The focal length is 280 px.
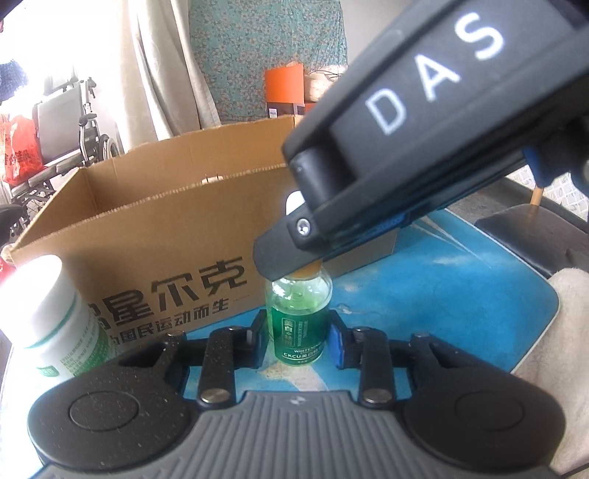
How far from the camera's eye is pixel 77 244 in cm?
12.5

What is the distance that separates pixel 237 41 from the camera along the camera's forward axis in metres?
1.54

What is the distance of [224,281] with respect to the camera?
0.634 ft

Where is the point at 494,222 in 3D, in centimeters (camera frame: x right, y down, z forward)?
(39.7, -5.8, 44.7)

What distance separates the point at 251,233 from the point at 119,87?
1273mm

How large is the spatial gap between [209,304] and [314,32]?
240.2cm

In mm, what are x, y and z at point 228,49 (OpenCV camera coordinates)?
(-492, -1462, 1547)

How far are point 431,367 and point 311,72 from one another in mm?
1714

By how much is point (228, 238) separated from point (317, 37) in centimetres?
237.6

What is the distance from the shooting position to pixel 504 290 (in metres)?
0.22

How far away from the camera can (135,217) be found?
0.451 ft

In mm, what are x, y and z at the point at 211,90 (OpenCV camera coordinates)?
(-611, -1160, 1664)

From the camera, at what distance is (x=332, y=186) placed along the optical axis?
69 millimetres

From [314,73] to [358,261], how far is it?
4.740 ft

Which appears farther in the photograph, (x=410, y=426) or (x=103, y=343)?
(x=103, y=343)

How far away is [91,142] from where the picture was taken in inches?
42.30

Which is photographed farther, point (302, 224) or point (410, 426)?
point (302, 224)

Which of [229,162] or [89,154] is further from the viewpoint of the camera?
[89,154]

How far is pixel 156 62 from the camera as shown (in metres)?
0.88

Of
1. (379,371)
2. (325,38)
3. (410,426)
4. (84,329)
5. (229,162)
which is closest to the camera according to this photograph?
(410,426)

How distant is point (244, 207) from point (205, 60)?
198.5cm

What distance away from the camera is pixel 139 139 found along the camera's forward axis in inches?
42.12

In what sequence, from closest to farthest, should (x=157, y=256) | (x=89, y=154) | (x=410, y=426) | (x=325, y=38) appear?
(x=410, y=426)
(x=157, y=256)
(x=89, y=154)
(x=325, y=38)
